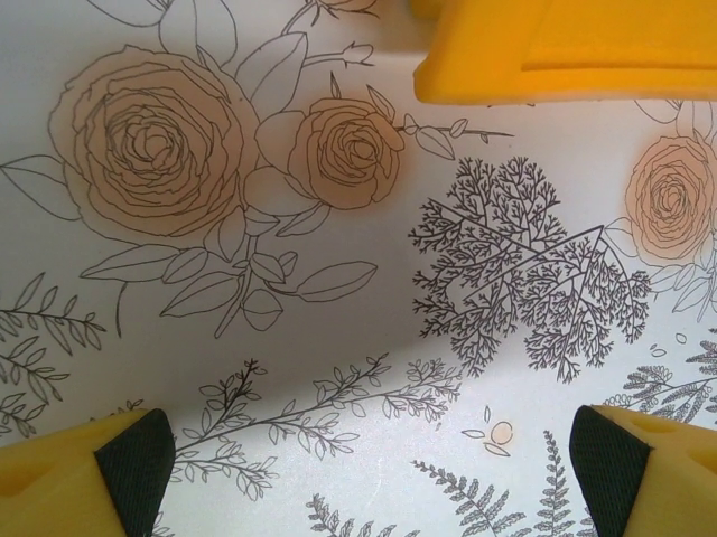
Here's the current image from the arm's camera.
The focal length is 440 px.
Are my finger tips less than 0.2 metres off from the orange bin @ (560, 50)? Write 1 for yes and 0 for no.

1

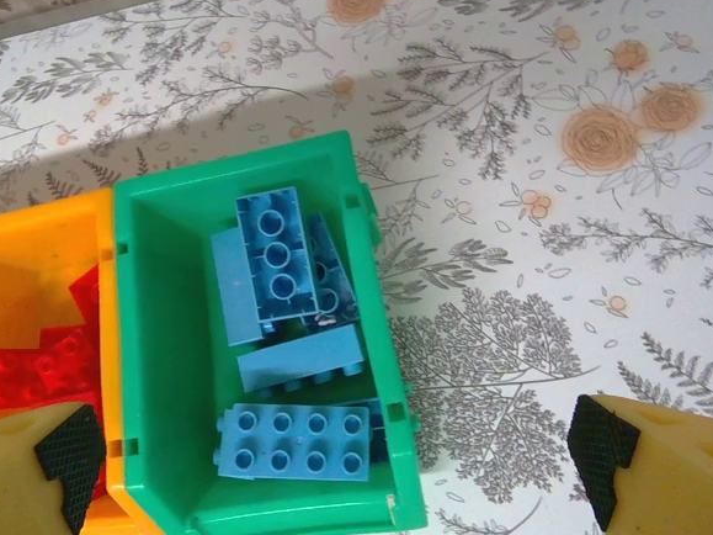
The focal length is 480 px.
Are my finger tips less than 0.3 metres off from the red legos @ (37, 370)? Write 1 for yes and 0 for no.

1

